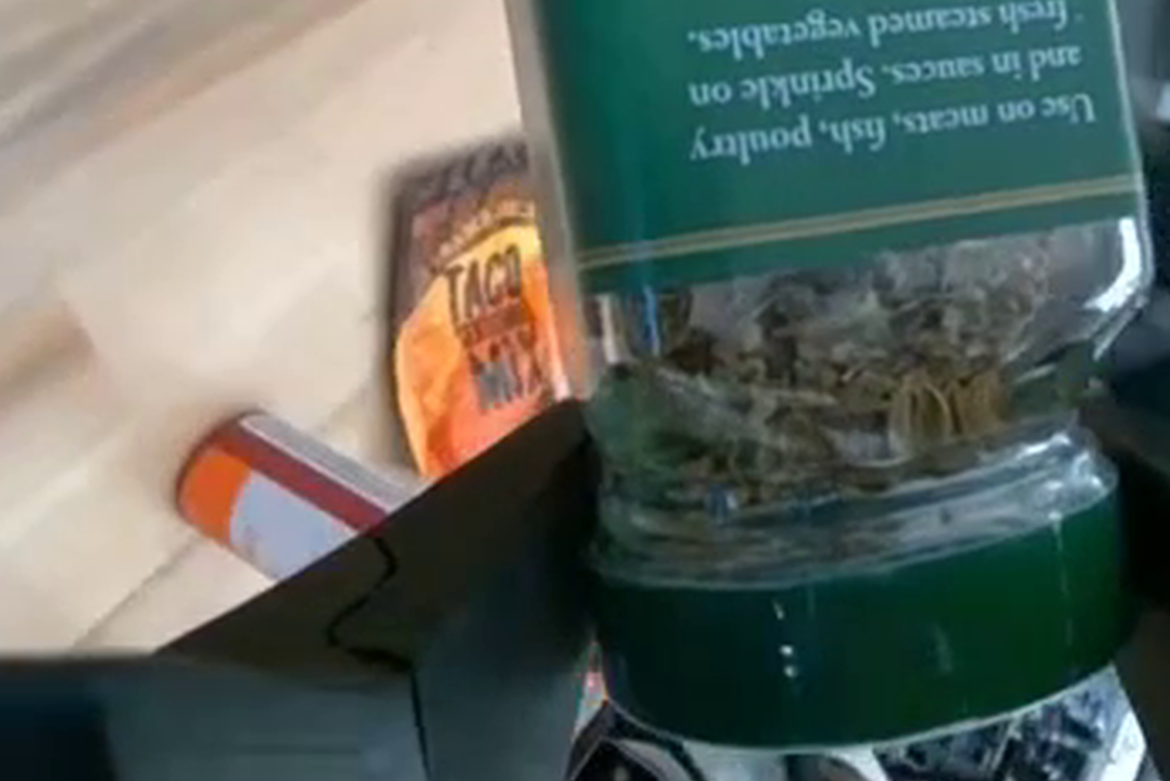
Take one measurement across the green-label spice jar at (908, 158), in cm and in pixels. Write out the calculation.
Real size ≈ 4.4 cm
Edges: (557, 211), (1132, 126)
Apparent size = √((1132 - 557)² + (211 - 126)²) = 581 px
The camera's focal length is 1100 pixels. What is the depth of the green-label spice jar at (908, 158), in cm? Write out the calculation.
Depth = focal length × real size / apparent size = 1100 × 4.4 / 581 = 8.3 cm
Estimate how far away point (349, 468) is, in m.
0.28
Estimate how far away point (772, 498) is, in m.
0.08
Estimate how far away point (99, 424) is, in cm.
25.7
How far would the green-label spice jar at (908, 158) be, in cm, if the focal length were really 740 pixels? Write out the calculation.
Depth = focal length × real size / apparent size = 740 × 4.4 / 581 = 5.6 cm
